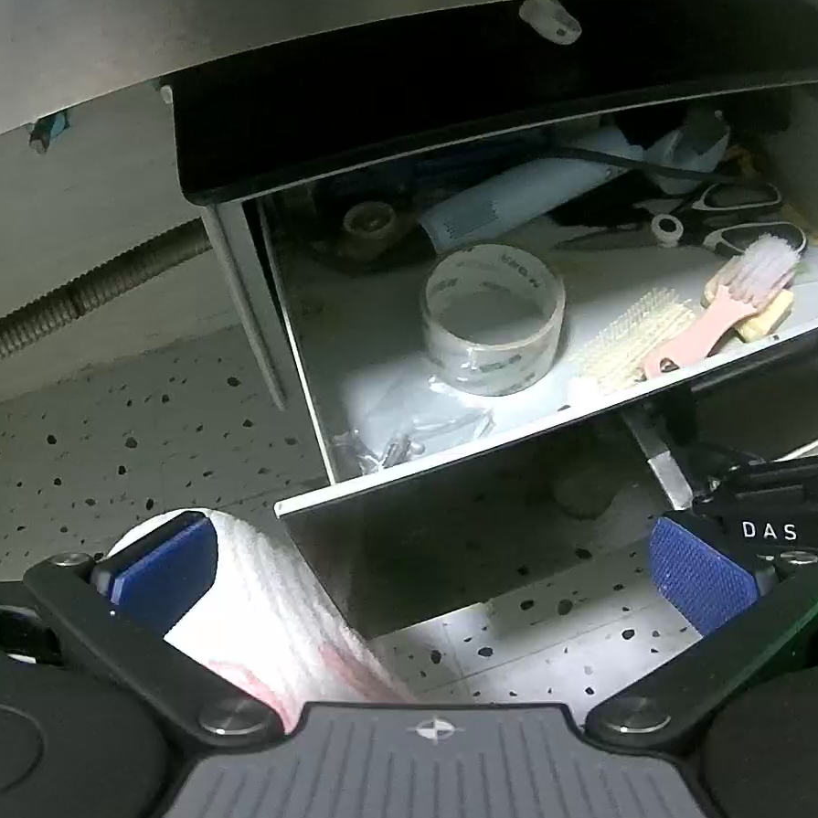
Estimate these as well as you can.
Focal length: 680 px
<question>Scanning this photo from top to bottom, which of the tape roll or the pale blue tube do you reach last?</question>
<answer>the tape roll</answer>
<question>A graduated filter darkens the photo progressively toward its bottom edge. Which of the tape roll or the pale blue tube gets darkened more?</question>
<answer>the tape roll</answer>
